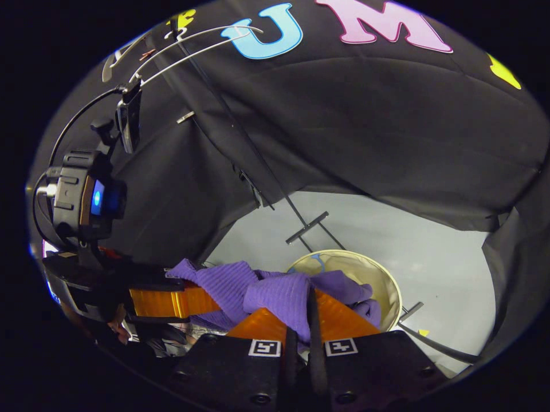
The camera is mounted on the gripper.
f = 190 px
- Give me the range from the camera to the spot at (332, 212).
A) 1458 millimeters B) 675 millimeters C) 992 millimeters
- C
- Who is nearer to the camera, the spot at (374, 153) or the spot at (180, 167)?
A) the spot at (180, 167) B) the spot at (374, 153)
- B
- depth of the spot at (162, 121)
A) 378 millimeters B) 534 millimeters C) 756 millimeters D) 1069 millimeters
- C
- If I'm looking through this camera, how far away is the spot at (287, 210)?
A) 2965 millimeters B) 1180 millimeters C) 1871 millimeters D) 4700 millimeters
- B
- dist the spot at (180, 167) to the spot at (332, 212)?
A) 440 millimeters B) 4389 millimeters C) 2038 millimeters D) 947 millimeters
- D
